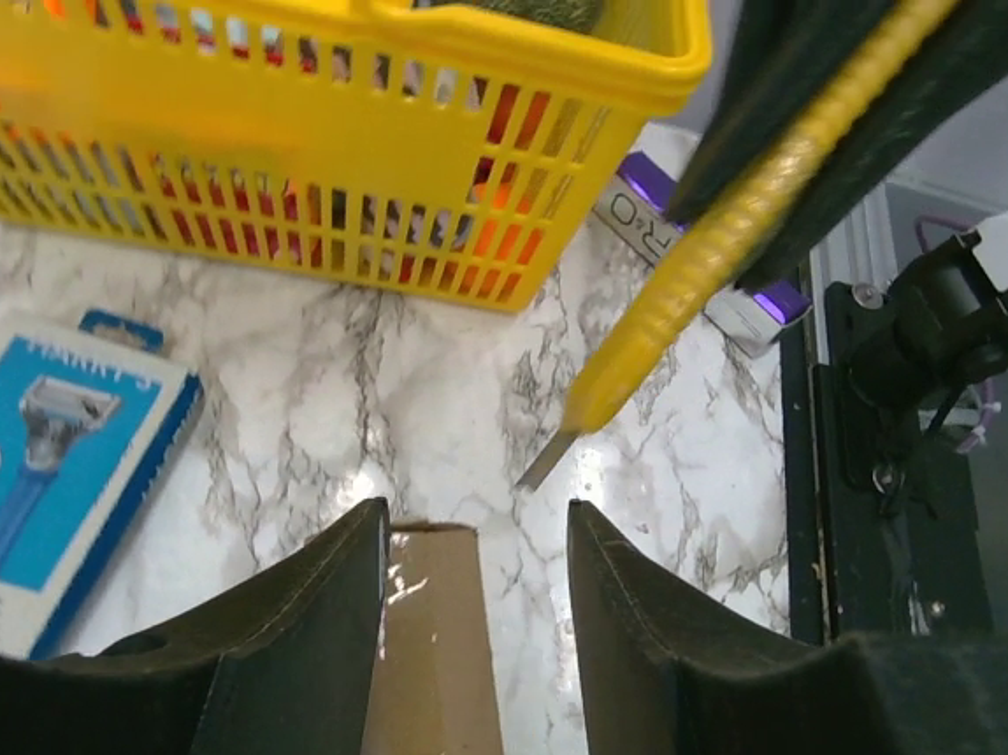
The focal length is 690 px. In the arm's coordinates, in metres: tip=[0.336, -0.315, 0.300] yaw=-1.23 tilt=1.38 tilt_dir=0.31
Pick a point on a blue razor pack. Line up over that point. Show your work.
Blue razor pack: at (62, 422)
Where the gripper would land: (404, 698)
Offset right in the image ≈ -0.207 m
Offset up in the image ≈ 0.138 m
Image right, in the arm's axes = (cos(yaw), sin(yaw)) = (cos(-1.23), sin(-1.23)) = (0.334, -0.942)
Image up, in the arm's axes = (-sin(yaw), cos(yaw)) = (0.942, 0.334)
Move = offset right × image right + offset up × image up = -0.207 × (0.334, -0.942) + 0.138 × (0.942, 0.334) = (0.061, 0.241) m
Goal = tip + move = (0.336, -0.315) + (0.061, 0.241) = (0.397, -0.074) m
Length of the move = √(0.061² + 0.241²) = 0.249 m
Lined up already (within 0.02 m)? 0.249 ≥ 0.02, so no
